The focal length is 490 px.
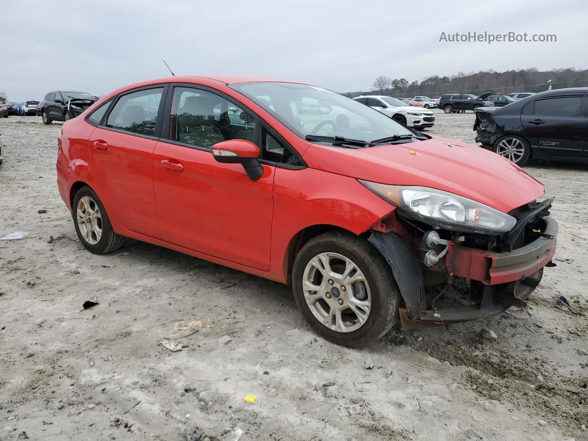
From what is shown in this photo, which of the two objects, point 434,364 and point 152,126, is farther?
point 152,126

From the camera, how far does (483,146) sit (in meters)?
10.6

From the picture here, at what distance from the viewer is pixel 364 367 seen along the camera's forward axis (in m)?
2.94

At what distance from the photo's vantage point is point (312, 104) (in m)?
3.86

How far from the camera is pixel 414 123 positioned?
19.5 metres

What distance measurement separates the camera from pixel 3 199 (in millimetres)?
7750

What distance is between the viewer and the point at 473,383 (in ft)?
9.15

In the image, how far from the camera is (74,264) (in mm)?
4680

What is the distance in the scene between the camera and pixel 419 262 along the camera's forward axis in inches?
115

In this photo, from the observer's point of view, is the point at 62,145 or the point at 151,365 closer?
the point at 151,365

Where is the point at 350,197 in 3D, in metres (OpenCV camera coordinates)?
(0.34, -0.14, 2.89)

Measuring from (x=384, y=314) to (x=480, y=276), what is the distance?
59 cm

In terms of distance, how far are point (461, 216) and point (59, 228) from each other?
4.99m

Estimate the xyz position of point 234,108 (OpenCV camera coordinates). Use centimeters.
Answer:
(-44, -82, 357)

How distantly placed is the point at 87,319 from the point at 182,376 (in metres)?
1.15

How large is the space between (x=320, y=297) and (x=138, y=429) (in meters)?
1.33

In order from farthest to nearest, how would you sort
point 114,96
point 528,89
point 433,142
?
point 528,89, point 114,96, point 433,142

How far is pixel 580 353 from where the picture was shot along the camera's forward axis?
310 centimetres

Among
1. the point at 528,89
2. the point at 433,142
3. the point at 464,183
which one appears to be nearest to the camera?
the point at 464,183

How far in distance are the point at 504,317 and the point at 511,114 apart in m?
7.51

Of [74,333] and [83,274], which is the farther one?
[83,274]

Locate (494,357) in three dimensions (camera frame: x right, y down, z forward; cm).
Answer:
(126, 86, 304)

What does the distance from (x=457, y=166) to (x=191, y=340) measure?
212cm
